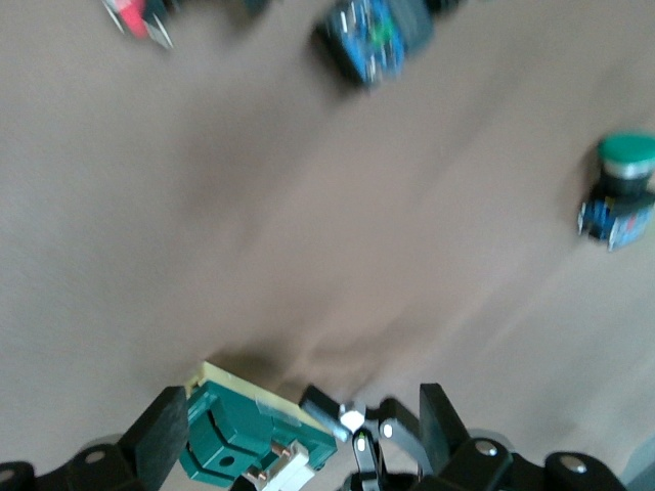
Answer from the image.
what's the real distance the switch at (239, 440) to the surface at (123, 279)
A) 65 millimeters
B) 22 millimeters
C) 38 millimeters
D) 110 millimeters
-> D
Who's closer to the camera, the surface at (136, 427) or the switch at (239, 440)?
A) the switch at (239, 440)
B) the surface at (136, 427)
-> B
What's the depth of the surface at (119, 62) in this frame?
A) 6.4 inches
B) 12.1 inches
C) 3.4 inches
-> A
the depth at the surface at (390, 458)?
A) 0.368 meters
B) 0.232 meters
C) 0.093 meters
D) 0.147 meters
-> A
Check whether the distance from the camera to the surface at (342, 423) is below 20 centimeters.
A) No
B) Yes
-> A
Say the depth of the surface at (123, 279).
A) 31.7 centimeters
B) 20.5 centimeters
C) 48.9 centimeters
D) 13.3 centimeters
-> B
